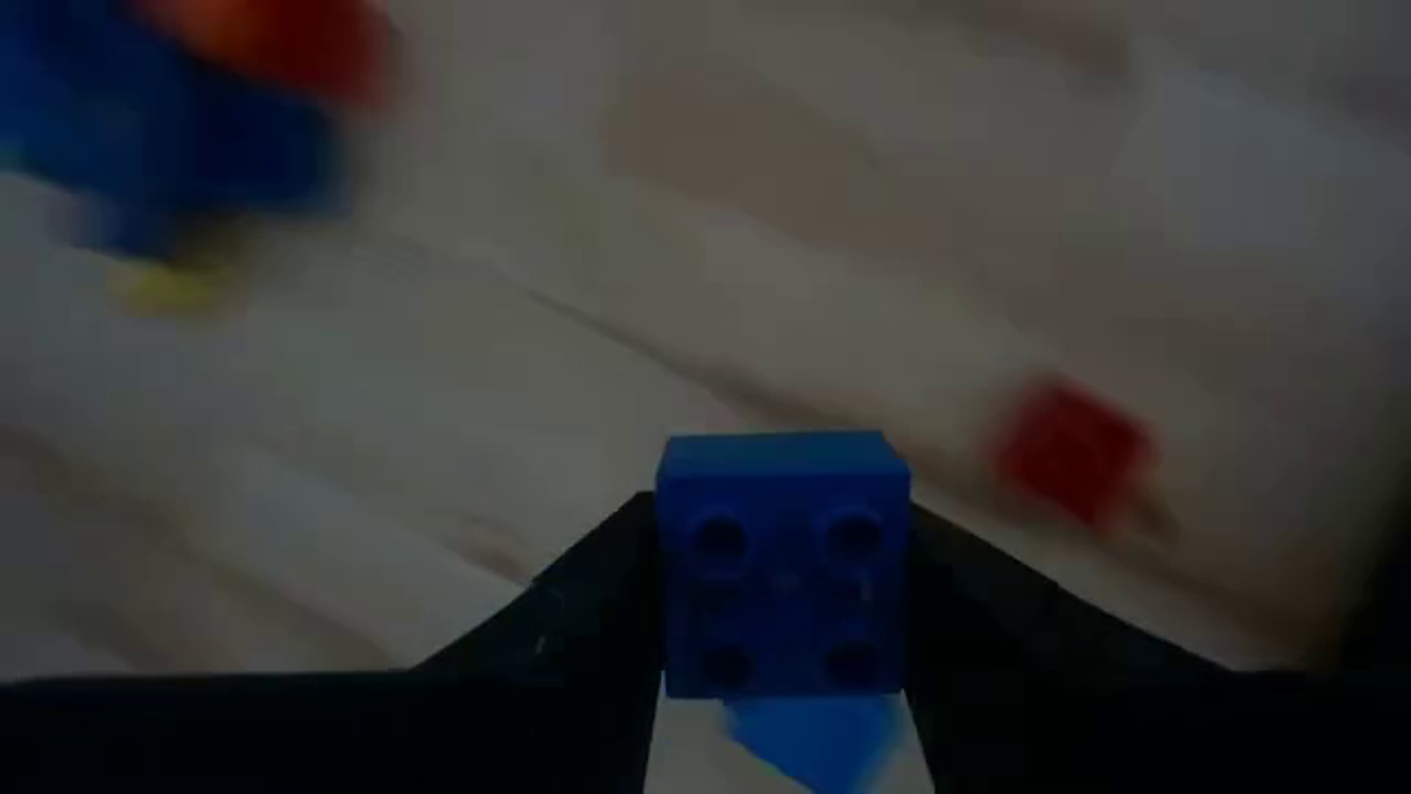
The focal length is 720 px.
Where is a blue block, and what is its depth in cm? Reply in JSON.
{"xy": [781, 503], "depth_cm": 8.8}
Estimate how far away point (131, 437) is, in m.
0.259
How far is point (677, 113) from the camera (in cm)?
22.9
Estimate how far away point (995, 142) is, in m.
0.215
